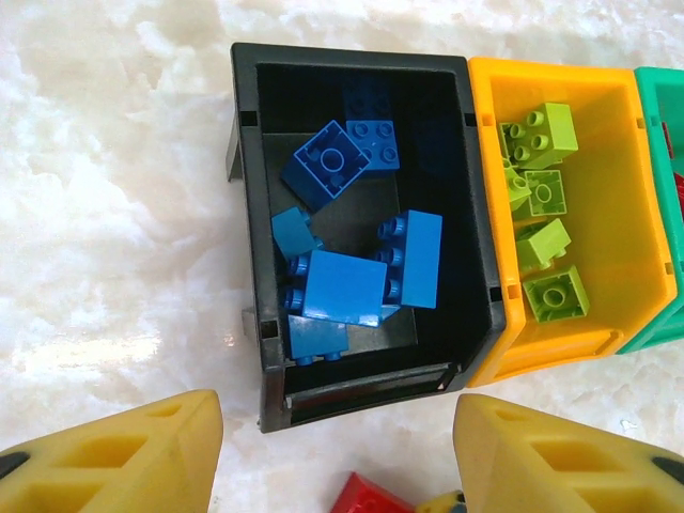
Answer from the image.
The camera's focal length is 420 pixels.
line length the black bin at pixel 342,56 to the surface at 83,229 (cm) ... 16.4
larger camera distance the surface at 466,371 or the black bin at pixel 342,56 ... surface at 466,371
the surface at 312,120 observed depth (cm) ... 24.8
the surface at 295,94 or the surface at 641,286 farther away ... surface at 641,286
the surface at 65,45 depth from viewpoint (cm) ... 23.3
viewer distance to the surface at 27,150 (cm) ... 22.2
